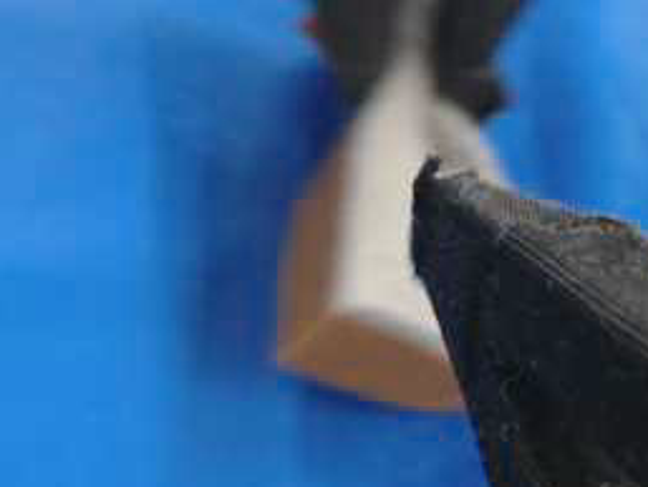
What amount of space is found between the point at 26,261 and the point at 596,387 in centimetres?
24.9

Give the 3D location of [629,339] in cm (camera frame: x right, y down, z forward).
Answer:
(2.1, 0.6, 11.3)

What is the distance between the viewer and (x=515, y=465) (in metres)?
0.141

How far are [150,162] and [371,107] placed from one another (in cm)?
6.5

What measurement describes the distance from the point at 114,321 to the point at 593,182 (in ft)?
0.377

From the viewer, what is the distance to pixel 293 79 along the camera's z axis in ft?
1.254

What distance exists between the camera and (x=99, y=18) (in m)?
0.383

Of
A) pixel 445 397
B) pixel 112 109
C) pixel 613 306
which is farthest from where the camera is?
pixel 112 109

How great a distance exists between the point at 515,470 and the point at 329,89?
248mm

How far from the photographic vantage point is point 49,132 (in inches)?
14.48

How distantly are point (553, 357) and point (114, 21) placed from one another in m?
0.271

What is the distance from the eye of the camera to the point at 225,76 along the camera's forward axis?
0.380 meters

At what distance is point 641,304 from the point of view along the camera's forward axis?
11.9 centimetres

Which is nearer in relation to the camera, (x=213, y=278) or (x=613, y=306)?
(x=613, y=306)

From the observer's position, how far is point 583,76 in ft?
1.280

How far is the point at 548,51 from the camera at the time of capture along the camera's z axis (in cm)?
39.3

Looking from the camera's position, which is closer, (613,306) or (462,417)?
(613,306)

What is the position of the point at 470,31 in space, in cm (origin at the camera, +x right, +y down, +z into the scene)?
(2.9, -4.2, 31.9)

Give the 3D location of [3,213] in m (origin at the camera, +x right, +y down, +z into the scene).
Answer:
(-0.072, -0.007, 0.357)

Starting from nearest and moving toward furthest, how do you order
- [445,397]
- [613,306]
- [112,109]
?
[613,306] → [445,397] → [112,109]

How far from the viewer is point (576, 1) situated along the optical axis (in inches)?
15.76

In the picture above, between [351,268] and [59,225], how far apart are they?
8.5cm
